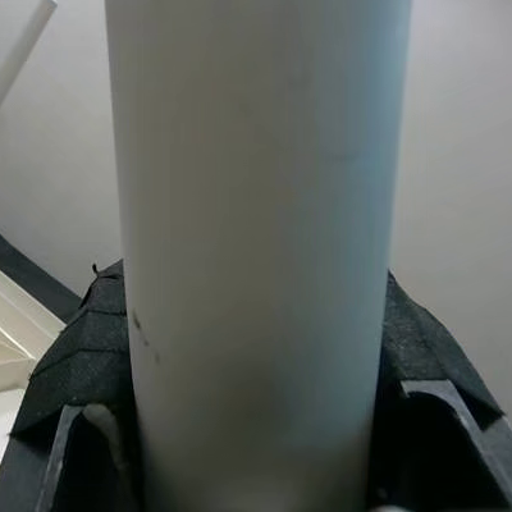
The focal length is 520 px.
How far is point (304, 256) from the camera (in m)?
0.054
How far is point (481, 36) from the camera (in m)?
0.849
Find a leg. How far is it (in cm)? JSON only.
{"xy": [257, 152], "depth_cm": 5.3}
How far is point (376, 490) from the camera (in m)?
0.063
